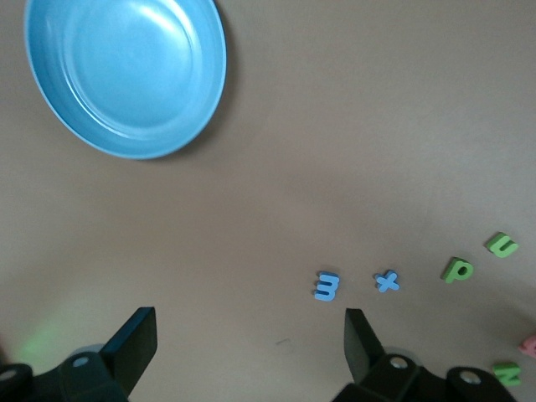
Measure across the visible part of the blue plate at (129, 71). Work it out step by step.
Actual size ≈ 19.3 cm
Edges: (35, 79), (224, 79)
Size in the image = 224 - 35 = 189 px
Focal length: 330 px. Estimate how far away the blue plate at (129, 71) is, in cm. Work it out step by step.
Distance from the camera = focal length × actual size / size in the image = 330 × 19.3 / 189 = 33.7 cm
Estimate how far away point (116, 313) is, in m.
0.45
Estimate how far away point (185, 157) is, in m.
0.36
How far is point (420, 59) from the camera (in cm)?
31.7
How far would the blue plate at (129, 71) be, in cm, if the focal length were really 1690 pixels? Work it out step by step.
Distance from the camera = focal length × actual size / size in the image = 1690 × 19.3 / 189 = 172.6 cm
